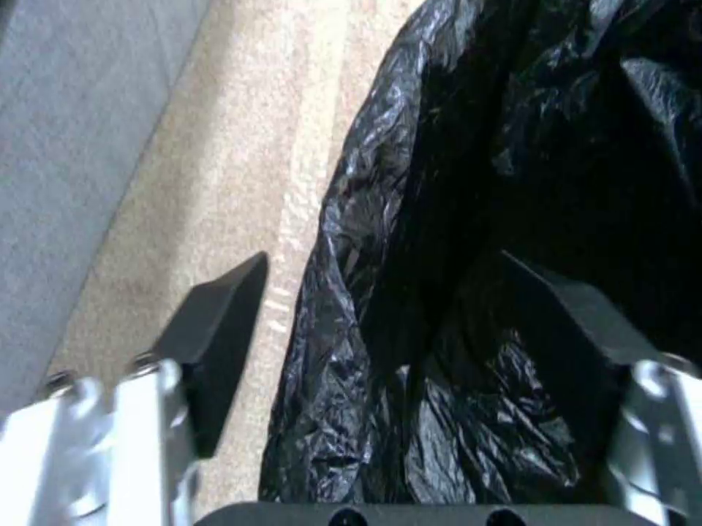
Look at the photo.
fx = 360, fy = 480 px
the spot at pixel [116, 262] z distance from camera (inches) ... 14.4
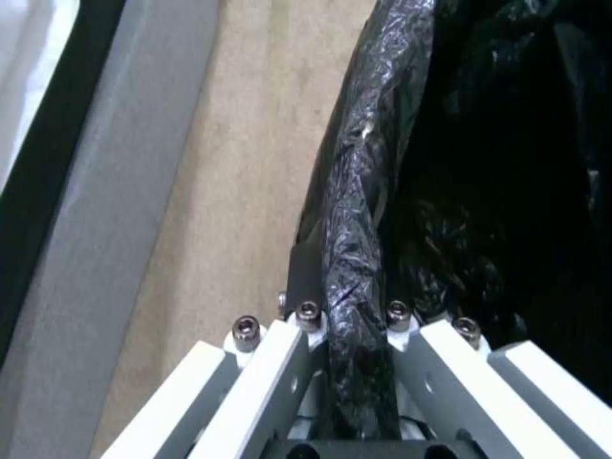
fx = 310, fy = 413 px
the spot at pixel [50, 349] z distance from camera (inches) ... 14.4
